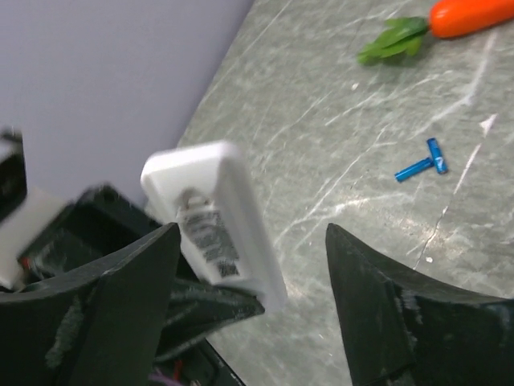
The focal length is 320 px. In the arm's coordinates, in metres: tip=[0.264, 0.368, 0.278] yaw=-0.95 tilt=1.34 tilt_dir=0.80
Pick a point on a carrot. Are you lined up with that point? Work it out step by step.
Carrot: pixel (452, 18)
Going straight down, the gripper lands at: (401, 285)
Offset right in the picture ≈ 0.114 m
Offset up in the picture ≈ 0.291 m
Picture right, in the arm's axes = (cos(yaw), sin(yaw)) = (cos(-0.95), sin(-0.95)) = (0.582, -0.813)
Picture up, in the arm's axes = (-sin(yaw), cos(yaw)) = (0.813, 0.582)
Move = offset right · picture right + offset up · picture up = 0.114 · (0.582, -0.813) + 0.291 · (0.813, 0.582) = (0.303, 0.077) m
New position = tip + move = (0.264, 0.368) + (0.303, 0.077) = (0.567, 0.445) m
Length of the move = √(0.303² + 0.077²) = 0.313 m
Lined up (within 0.02 m)? 0.313 ≥ 0.02, so no
